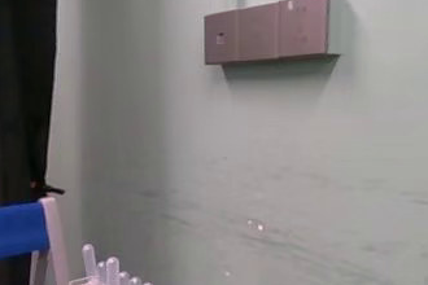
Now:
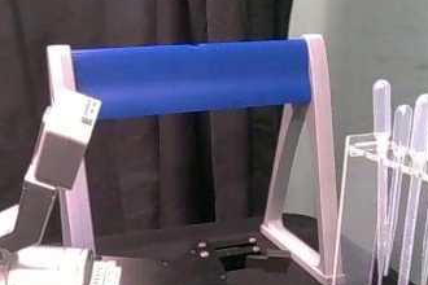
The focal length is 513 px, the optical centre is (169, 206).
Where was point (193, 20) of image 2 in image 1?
out of view
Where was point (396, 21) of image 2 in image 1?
[128, 158]
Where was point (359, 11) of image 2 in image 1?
[102, 145]
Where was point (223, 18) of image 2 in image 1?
out of view
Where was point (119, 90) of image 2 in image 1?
out of view
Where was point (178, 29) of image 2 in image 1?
out of view
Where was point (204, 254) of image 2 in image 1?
out of view
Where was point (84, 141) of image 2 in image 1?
out of view
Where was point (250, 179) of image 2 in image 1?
out of view
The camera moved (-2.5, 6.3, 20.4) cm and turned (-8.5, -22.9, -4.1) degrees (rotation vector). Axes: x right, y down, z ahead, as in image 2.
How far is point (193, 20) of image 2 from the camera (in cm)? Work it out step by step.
Same point in image 1: out of view, so can't triangulate
Depth ~ 96.8 cm
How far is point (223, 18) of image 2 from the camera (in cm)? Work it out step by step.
Same point in image 1: out of view, so can't triangulate
Depth ~ 84.4 cm
